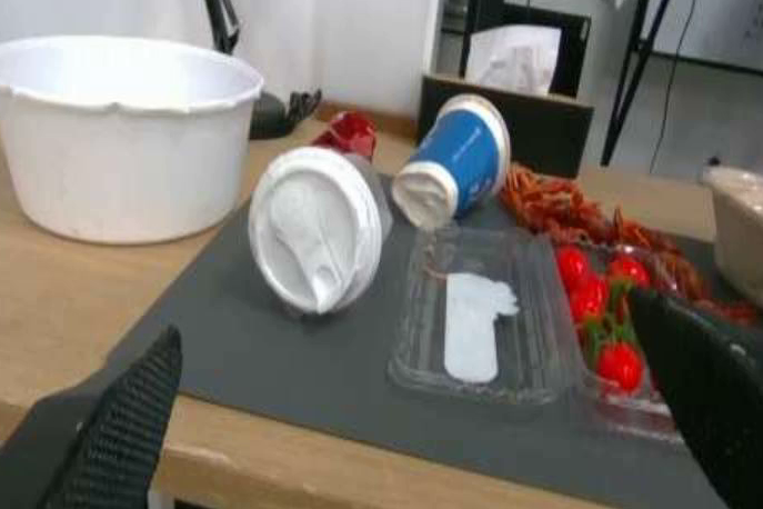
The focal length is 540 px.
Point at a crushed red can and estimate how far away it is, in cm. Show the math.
Position in the image: (351, 130)
Endpoints: (328, 126), (376, 140)
Size in the image = sqrt((376 - 328)**2 + (140 - 126)**2) = 50 px
Real size ~ 5.6 cm
Depth = focal length * real size / size in the image = 540 * 5.6 / 50 = 60.5 cm
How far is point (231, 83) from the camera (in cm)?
54.4
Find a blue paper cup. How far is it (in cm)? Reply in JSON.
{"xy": [458, 167], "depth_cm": 51.6}
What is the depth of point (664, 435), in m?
0.315
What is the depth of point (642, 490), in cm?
28.5
